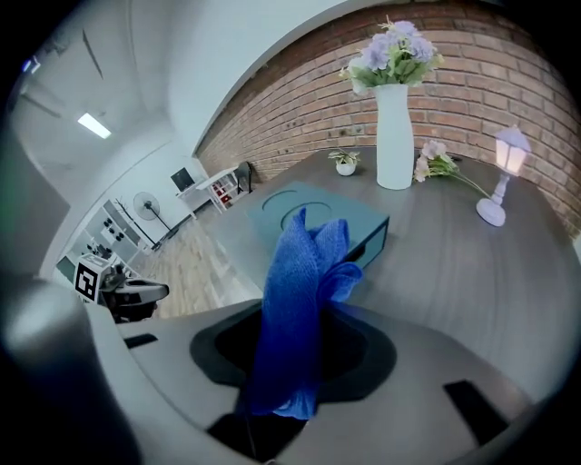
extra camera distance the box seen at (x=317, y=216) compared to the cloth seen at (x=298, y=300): 4.8 in.
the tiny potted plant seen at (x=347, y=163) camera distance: 14.8 in.
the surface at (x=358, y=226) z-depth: 6.2 in.
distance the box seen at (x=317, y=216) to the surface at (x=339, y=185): 9.6 in.
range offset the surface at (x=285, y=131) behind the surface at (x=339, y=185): 19.5 in.
